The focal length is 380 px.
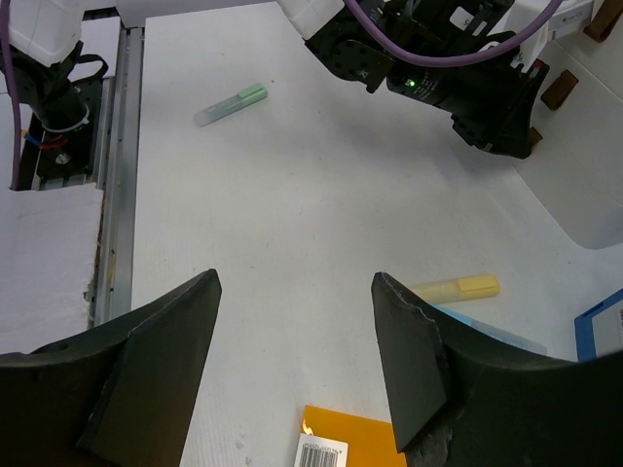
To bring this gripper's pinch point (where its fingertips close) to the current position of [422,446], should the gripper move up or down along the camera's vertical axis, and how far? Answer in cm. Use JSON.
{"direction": "down", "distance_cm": 3.1}

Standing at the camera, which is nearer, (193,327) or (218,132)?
(193,327)

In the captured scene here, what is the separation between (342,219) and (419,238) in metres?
0.093

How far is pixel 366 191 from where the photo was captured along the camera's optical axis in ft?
1.589

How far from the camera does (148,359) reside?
0.086 m

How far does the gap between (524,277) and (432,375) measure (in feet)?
1.292

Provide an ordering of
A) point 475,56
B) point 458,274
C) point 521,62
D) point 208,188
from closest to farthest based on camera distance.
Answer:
point 475,56, point 521,62, point 458,274, point 208,188

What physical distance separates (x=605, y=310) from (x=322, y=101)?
441 millimetres

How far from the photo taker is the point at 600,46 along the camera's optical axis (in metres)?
0.323

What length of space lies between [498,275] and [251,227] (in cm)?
28.6

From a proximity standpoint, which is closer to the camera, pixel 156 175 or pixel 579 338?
pixel 579 338

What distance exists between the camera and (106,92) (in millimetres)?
602

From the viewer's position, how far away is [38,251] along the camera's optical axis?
1.457 ft

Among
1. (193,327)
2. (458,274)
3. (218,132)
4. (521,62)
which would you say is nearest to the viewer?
(193,327)

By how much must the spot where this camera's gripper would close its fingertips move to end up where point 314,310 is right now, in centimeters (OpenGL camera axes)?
(1.0, -5.8, -25.1)

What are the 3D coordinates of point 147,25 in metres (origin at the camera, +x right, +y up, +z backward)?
(-0.308, 0.401, -0.708)

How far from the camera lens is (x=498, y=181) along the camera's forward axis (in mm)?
487

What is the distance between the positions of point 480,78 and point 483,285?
207 millimetres

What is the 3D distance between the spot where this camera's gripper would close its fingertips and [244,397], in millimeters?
250

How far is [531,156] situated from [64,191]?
585 mm

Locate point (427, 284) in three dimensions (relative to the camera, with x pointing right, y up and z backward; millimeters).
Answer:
(125, -49, -409)

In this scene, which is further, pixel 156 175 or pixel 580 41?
pixel 156 175

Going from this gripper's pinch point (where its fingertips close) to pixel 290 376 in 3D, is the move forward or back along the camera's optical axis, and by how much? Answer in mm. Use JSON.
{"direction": "forward", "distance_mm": 216}

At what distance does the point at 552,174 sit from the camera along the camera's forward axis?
1.374ft

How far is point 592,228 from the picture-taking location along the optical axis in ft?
1.310

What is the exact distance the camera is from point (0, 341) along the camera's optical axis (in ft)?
1.266

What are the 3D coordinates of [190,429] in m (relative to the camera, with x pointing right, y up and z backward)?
(-0.110, -0.172, -0.341)
